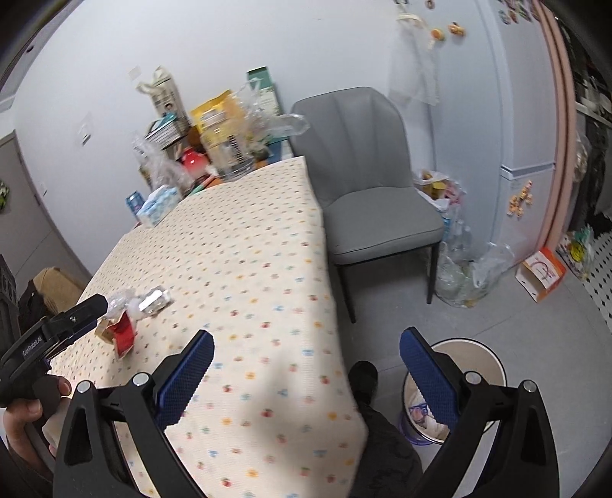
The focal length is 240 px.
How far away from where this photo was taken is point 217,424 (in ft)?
0.502

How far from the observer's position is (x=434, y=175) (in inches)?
40.41

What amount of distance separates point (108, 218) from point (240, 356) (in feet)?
5.096

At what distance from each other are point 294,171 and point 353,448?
0.544 metres

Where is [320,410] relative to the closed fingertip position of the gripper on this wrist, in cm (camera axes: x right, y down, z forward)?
(1.0, 7.5, 2.4)

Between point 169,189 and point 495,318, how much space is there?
1367mm

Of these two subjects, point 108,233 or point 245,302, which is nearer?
point 245,302

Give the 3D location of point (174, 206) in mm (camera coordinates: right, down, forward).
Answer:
(-409, -175, 635)

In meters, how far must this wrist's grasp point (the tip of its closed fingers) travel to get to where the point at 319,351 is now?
0.078

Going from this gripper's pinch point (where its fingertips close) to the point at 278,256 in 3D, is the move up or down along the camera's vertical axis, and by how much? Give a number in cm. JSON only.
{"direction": "up", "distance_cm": 4.4}

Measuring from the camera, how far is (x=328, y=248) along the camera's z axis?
76.3 cm

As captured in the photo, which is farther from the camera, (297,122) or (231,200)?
(297,122)

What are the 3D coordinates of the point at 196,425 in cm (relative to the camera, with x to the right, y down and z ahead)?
(-9.8, 14.4, 15.5)

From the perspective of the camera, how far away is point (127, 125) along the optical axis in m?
0.785

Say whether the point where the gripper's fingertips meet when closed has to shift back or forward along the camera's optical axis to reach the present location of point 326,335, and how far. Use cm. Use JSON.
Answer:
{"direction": "forward", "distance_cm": 8.7}

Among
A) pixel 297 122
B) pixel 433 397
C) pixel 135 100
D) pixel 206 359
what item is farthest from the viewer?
pixel 135 100

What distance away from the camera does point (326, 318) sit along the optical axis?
0.231m

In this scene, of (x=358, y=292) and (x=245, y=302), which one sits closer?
(x=245, y=302)

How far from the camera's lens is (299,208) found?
377 millimetres

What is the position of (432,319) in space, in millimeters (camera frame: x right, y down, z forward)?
(551, 248, 901)

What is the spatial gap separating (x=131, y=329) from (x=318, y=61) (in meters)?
1.137

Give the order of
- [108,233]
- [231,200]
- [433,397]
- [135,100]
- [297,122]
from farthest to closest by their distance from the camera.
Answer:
1. [108,233]
2. [135,100]
3. [297,122]
4. [231,200]
5. [433,397]

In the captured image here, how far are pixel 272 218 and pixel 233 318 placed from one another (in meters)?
0.192

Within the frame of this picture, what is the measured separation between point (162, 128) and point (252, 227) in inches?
32.60

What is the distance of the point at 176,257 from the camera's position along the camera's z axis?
386 mm

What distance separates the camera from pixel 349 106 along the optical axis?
2.714 ft

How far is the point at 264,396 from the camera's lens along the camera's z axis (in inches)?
6.56
